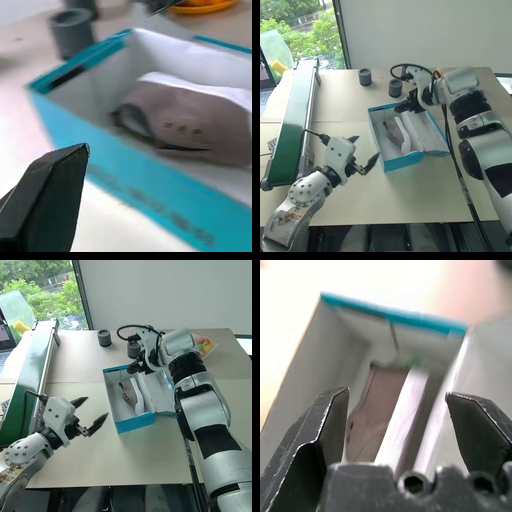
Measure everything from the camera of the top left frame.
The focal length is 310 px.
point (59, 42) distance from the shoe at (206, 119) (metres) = 0.261
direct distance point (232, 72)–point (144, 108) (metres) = 0.080
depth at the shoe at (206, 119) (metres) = 0.239
